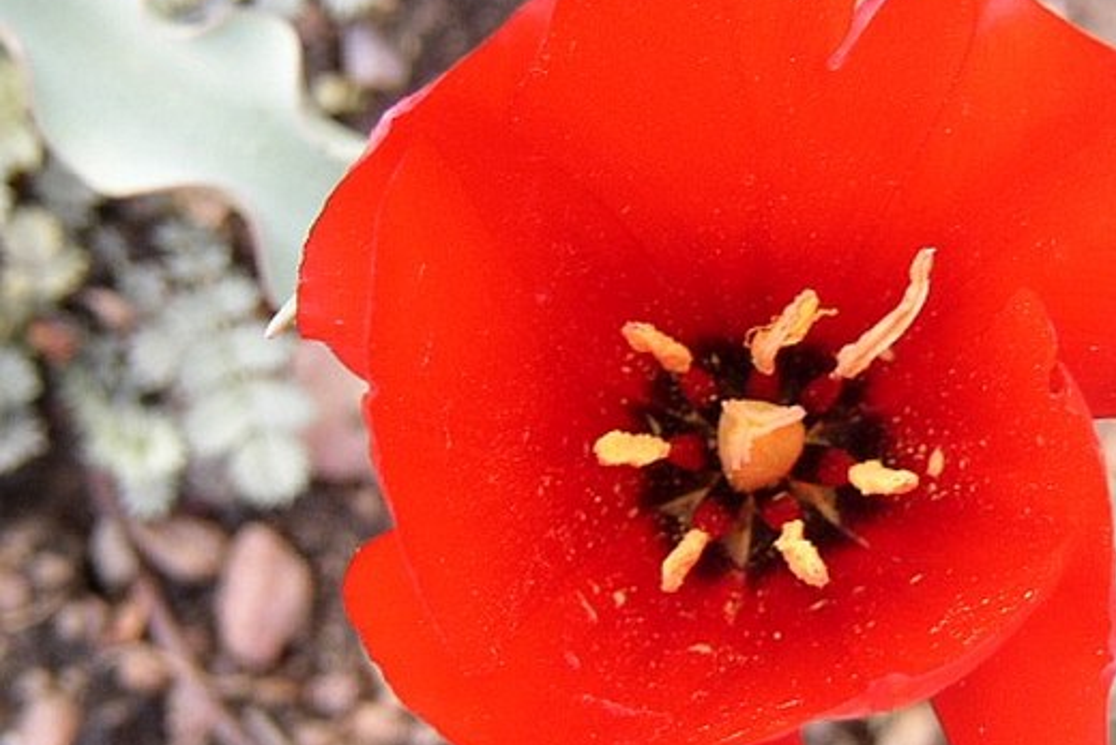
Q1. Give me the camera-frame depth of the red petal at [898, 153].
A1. Maybe 24 centimeters.

